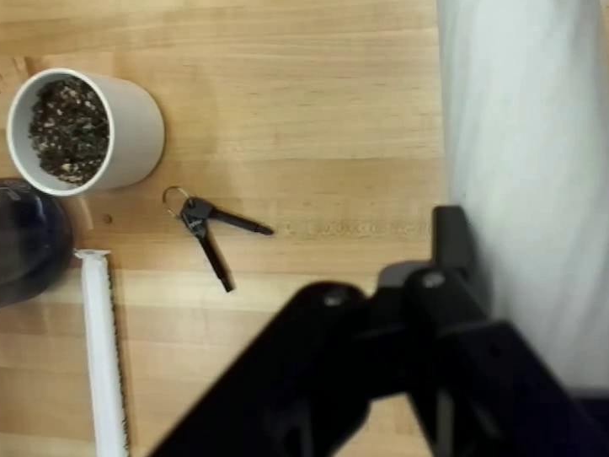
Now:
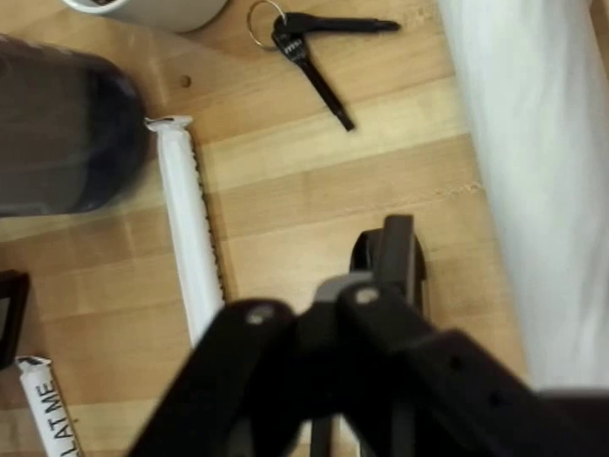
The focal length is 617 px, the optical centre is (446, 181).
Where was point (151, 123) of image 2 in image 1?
[77, 252]
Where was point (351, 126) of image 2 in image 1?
[231, 289]
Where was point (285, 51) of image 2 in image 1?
[189, 226]
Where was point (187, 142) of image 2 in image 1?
[104, 268]
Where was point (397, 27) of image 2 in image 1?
[271, 232]
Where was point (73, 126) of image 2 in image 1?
[17, 256]
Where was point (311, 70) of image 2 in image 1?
[206, 244]
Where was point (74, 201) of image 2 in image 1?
[9, 303]
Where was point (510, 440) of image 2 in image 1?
on the gripper
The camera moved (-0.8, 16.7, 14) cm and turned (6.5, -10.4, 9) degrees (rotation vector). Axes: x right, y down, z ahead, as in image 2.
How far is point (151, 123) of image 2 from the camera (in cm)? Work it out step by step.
Same point in image 1: (77, 252)
Lens distortion: small
With the camera's turn undone = (77, 252) rotated by (-6.5, 10.4, -9) degrees = (228, 361)
Parallax in y = 361 - 123 = 238 px
Pixels from centre = 361 - 181 = 180 px
Depth = (focal length · move down - pixels from centre · move ahead) / parallax = (617 · 16.7 - 180 · 14) / 238 = (10303.9 - 2520) / 238 = 7783.9 / 238 = 32.7 cm
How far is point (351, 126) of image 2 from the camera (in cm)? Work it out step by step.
Same point in image 1: (231, 289)
Lens distortion: small
With the camera's turn undone = (231, 289) rotated by (-6.5, 10.4, -9) degrees = (370, 380)
Parallax in y = 380 - 126 = 254 px
Pixels from centre = 380 - 181 = 199 px
Depth = (focal length · move down - pixels from centre · move ahead) / parallax = (617 · 16.7 - 199 · 14) / 254 = (10303.9 - 2786) / 254 = 7517.9 / 254 = 29.6 cm
